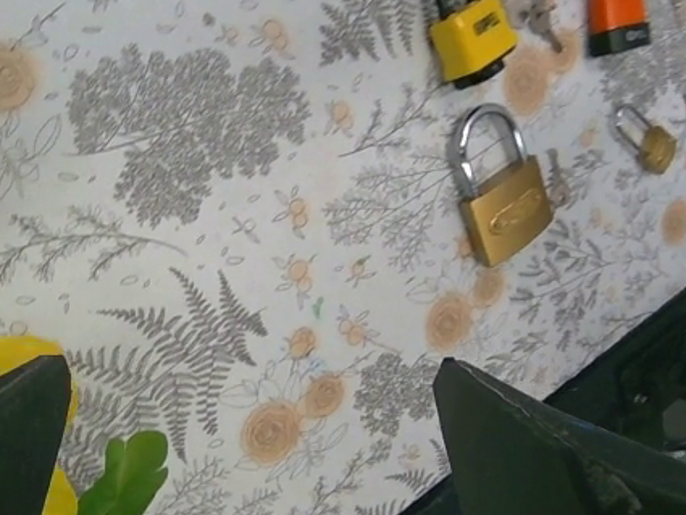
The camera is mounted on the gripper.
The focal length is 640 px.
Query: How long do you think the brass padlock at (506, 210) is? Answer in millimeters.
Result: Somewhere around 102 mm.
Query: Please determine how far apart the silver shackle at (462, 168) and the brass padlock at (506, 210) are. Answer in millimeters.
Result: Estimated: 42 mm.
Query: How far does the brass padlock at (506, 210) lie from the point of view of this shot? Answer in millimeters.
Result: Its depth is about 420 mm.
